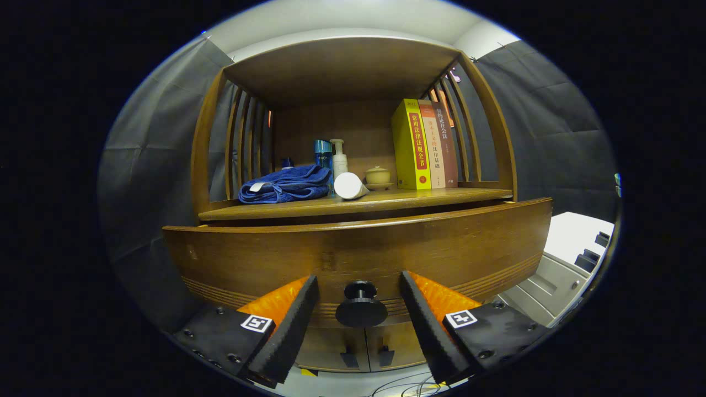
Prompt: What distance separates the folded blue towel at column 285, row 184 from the camera? Reply in plain English.
Response: It's 32.1 cm away.

Prompt: What depth does the camera see the small lidded cup at column 378, row 176 at? Reply in plain English.
Response: It's about 51.7 cm away.

Prompt: For the log: distance between the spot at column 360, row 122 and the white pump bottle at column 340, row 157? Reply in plain English.
Response: Around 17.9 cm.

